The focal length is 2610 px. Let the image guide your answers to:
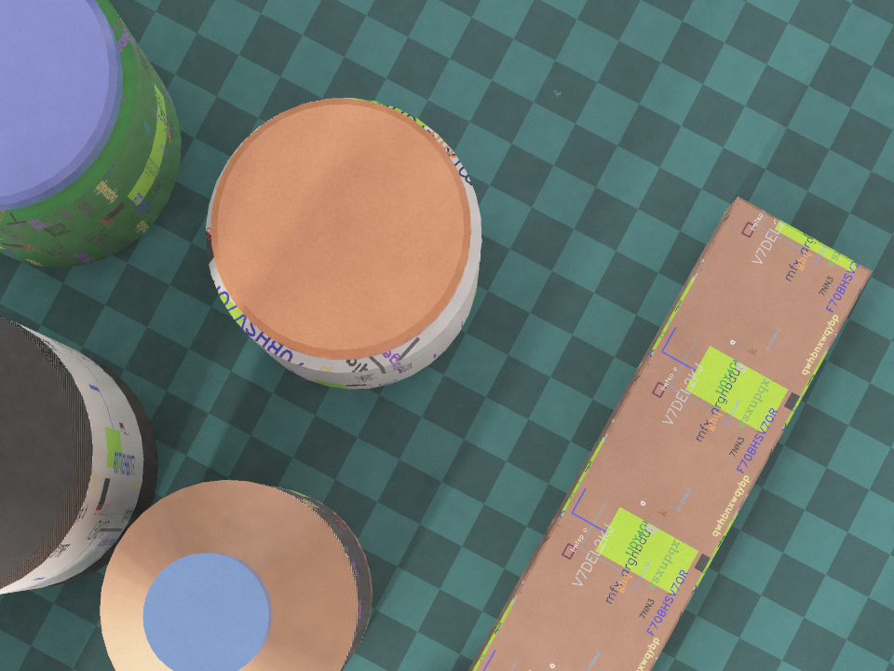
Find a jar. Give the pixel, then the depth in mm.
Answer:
(345,241), 714 mm

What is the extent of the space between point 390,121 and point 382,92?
0.387 ft

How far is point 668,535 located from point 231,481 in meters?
0.160

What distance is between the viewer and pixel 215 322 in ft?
2.716

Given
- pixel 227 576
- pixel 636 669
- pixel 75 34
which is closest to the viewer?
pixel 227 576

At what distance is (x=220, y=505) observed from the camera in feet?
2.200

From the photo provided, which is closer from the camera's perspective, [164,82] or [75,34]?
[75,34]

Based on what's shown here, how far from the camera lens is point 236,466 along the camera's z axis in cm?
82.4

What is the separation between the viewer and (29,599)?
822 mm

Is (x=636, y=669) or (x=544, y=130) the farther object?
(x=544, y=130)

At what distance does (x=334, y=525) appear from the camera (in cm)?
73.3

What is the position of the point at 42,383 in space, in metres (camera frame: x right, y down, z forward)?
(-0.098, 0.012, 0.634)

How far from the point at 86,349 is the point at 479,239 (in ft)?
0.518

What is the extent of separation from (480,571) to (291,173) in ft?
0.550

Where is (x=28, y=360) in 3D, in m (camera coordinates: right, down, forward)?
(-0.102, 0.006, 0.634)

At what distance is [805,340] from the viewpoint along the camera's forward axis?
31.06 inches

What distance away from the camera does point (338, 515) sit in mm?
823

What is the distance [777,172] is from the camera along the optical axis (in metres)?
0.831
